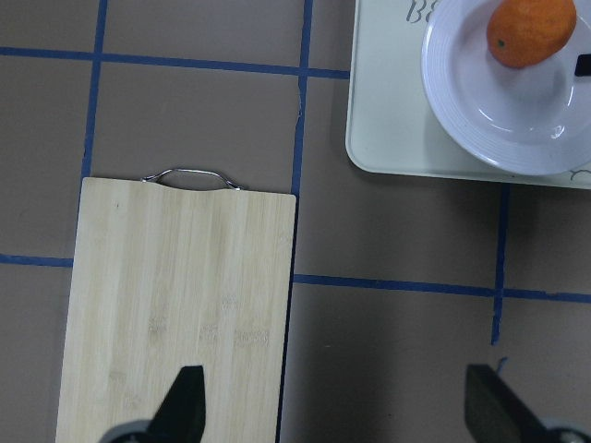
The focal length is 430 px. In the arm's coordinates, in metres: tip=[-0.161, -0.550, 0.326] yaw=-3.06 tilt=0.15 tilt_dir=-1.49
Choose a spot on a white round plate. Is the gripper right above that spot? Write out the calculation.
White round plate: at (520, 119)
Spot straight below the gripper: (309, 285)
Gap right in the picture: about 0.219 m
Gap up in the picture: about 0.175 m
Picture right, in the arm's axes = (cos(yaw), sin(yaw)) = (cos(-3.06), sin(-3.06)) = (-0.997, -0.082)
Picture up, in the arm's axes = (-sin(yaw), cos(yaw)) = (0.082, -0.997)
Move = gap right * picture right + gap up * picture up = 0.219 * (-0.997, -0.082) + 0.175 * (0.082, -0.997) = (-0.204, -0.192) m
New position = tip + move = (-0.161, -0.550) + (-0.204, -0.192) = (-0.365, -0.742) m
Length of the move = sqrt((-0.204)^2 + (-0.192)^2) = 0.280 m
Lined up (within 0.02 m)? 0.280 >= 0.02, so no
